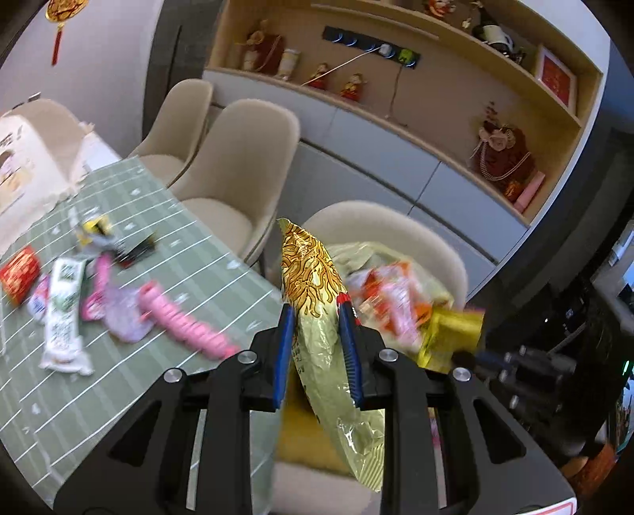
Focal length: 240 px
How far from the camera would you say the spot at 338,60 is?
=> Around 90 cm.
For the spot at 358,234 and the spot at 151,328, which is farther from the camera?
=> The spot at 358,234 is further.
Report the point-to-point distance between the spot at 151,328 and the spot at 187,343.
=> About 5 cm, straight-line.
Please give distance of the spot at 358,234 from the spot at 178,139.
=> Straight line: 116 cm.
What's the depth to the spot at 178,139?
=> Its depth is about 104 cm.
